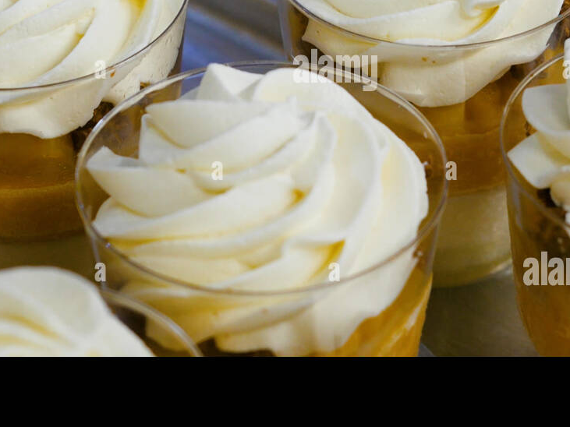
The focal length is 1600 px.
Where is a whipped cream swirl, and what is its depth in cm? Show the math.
Position in the image: (263, 210)
Edges: (87, 168), (415, 234)
Span in the image = √((415 - 87)² + (234 - 168)²) = 335 px
Actual span ≈ 6.5 cm
Distance = focal length × actual span / span in the image = 1600 × 6.5 / 335 = 31.0 cm
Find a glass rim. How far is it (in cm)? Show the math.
Position in the image: (291, 291)
Edges: (75, 179), (446, 188)
Span in the image = √((446 - 75)² + (188 - 179)²) = 371 px
Actual span ≈ 7.3 cm
Distance = focal length × actual span / span in the image = 1600 × 7.3 / 371 = 31.5 cm
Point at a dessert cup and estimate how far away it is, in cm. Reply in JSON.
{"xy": [451, 64], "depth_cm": 35.6}
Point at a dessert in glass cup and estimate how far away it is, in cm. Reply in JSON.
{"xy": [442, 6], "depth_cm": 36.3}
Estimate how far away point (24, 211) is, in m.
0.355
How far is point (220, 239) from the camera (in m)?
0.307
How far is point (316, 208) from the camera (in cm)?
30.9
